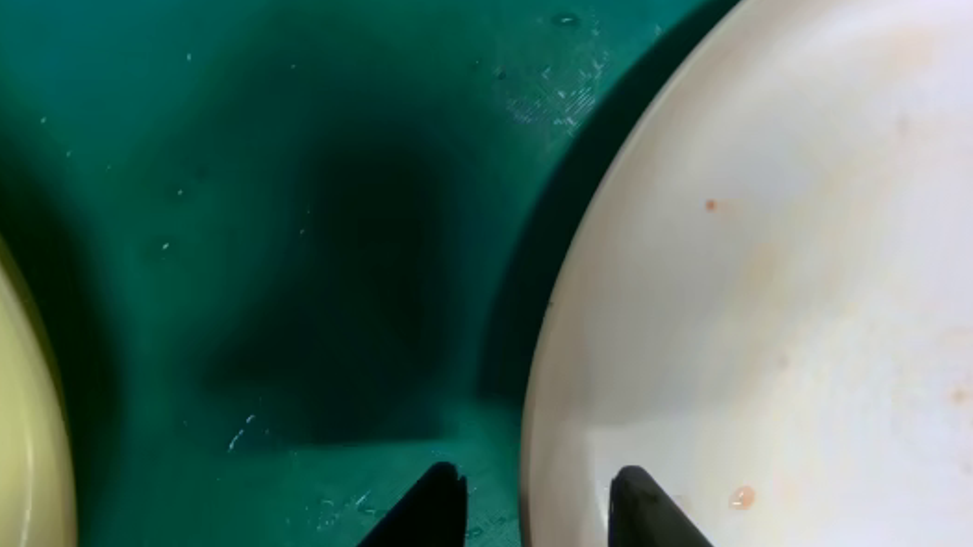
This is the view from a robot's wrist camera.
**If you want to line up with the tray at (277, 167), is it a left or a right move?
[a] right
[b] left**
b

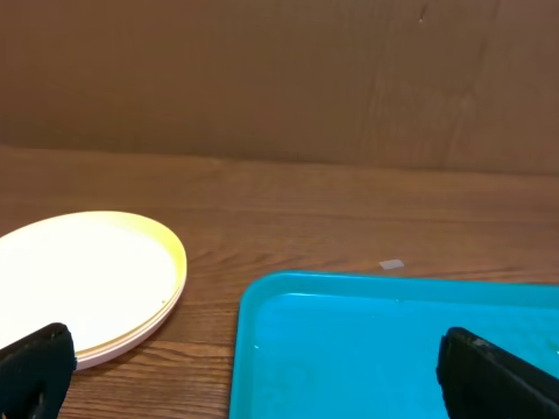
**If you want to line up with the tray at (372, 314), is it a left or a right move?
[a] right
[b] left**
a

